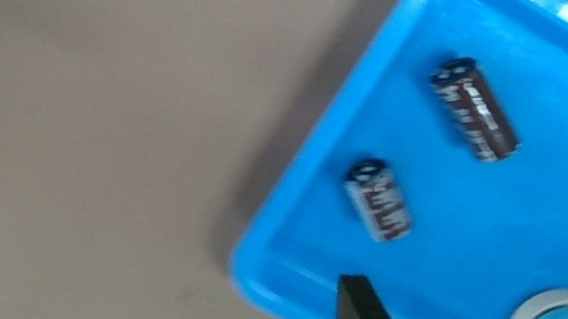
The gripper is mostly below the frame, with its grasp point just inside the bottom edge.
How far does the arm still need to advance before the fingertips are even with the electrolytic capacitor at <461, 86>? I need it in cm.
That'd be 18.6 cm.

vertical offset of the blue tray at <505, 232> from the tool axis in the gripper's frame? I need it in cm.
It's 6.2 cm down.

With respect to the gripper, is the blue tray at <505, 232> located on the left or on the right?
Looks like right.

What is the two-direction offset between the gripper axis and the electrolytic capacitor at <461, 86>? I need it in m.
Shift 0.163 m right and 0.043 m up.

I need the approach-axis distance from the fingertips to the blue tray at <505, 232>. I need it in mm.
236 mm in the pointing direction.

